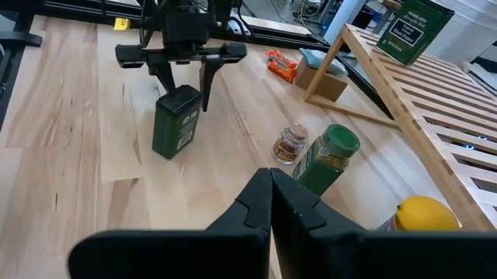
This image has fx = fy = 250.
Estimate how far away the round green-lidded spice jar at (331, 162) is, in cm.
30.4
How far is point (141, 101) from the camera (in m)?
0.387
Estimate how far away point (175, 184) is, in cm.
30.7
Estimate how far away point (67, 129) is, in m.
0.313
